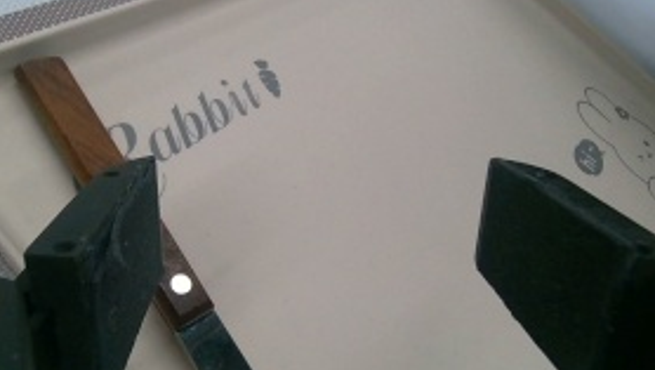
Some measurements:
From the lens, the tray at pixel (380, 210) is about twenty-one centimetres away.
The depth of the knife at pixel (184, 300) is fourteen centimetres.
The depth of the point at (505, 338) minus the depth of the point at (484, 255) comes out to nine centimetres.
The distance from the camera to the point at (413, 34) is twenty-nine centimetres.
